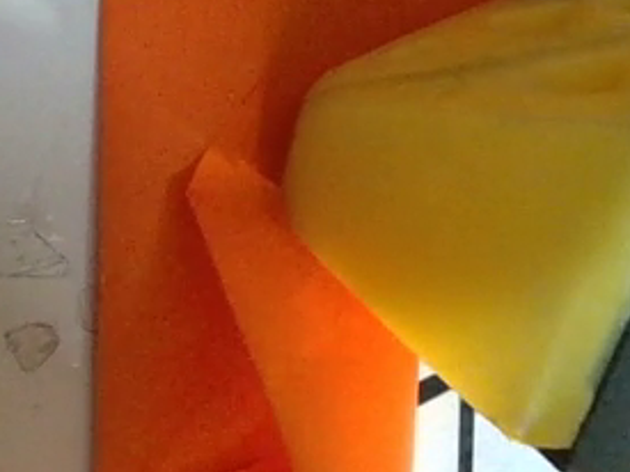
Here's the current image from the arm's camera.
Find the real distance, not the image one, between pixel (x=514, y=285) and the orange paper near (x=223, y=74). 3.7 centimetres
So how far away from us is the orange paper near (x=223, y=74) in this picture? 9.6 centimetres
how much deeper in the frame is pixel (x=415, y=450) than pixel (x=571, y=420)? 5.4 centimetres
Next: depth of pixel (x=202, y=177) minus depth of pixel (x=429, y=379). -4.2 centimetres
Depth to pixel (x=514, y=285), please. 8.3 centimetres
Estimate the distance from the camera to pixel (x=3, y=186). 8.1 centimetres
